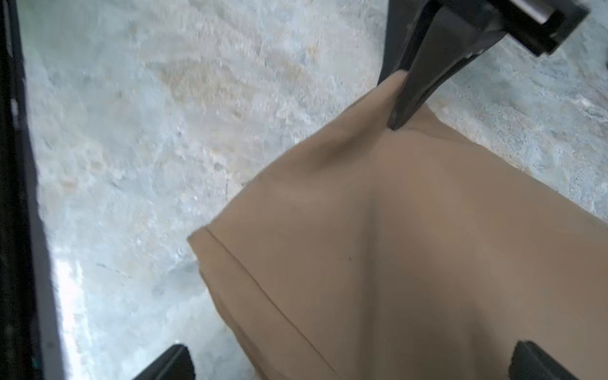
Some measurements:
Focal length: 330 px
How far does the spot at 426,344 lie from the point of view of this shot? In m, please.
0.158 m
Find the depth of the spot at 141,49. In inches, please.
8.0 in
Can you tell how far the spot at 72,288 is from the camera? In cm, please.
15.3 cm
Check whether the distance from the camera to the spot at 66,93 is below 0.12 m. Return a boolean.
False
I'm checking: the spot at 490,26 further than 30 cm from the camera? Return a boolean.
False
